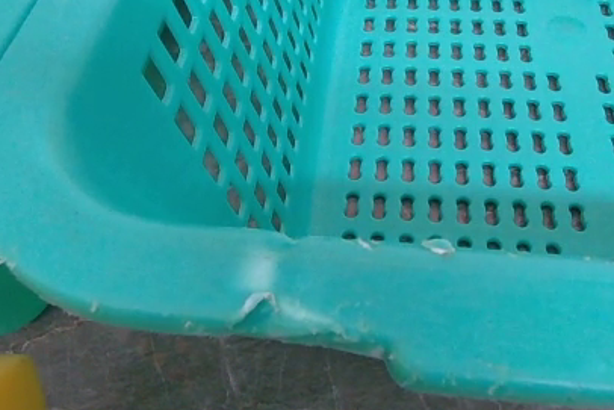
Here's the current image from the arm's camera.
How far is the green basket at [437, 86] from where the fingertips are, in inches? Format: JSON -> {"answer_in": 6.1}
